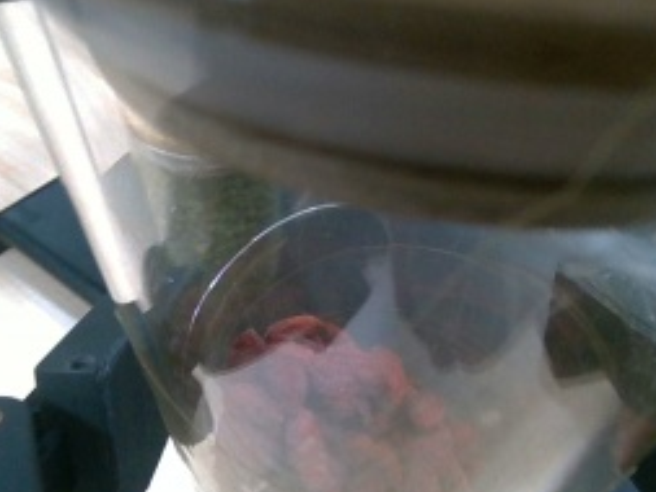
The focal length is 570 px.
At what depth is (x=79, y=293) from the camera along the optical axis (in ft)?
0.76

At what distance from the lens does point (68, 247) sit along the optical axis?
0.779ft

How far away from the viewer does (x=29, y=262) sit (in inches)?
9.74

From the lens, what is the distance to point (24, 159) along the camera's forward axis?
0.958ft

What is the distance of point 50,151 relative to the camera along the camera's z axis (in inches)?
11.73

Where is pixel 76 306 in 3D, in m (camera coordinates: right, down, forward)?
(-0.105, 0.025, 0.234)

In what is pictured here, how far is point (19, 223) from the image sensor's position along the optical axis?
241 millimetres

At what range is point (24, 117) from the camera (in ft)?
1.03

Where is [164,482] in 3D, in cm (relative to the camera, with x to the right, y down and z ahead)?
(-5.6, 8.1, 19.1)

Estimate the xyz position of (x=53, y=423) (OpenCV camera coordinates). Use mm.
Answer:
(-34, 22, 68)

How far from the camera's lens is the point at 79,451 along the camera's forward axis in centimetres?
6.9

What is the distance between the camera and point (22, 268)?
0.806 feet
